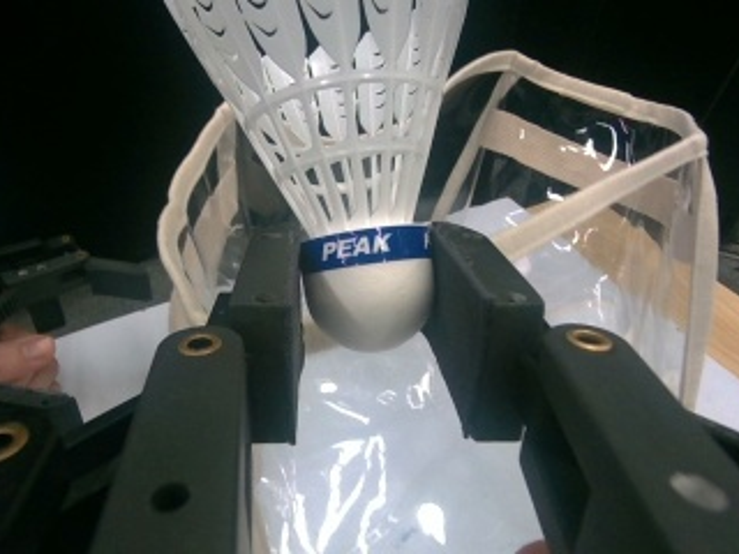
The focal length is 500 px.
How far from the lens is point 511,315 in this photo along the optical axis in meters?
0.078

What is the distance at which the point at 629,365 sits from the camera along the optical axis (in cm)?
7.1

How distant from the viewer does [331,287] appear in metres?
0.100

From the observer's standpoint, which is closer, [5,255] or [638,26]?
[5,255]

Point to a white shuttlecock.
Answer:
(345,174)

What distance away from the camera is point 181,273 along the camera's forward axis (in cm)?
15.7

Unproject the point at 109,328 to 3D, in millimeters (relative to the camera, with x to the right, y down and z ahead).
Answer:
(-211, 42, 391)

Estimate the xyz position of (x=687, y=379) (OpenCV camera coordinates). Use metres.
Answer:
(0.165, 0.054, 0.274)

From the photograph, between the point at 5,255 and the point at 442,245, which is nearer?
the point at 442,245

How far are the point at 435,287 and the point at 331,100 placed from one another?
0.139 feet

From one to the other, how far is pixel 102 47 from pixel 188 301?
28.12 inches

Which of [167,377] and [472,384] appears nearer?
[167,377]

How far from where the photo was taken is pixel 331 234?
10.0cm

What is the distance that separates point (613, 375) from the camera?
0.224 feet

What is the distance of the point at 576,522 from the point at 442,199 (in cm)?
30.9

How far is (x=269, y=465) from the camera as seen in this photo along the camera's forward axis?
0.318 metres

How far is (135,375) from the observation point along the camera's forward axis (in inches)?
14.15

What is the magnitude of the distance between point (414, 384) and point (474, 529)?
0.103 metres
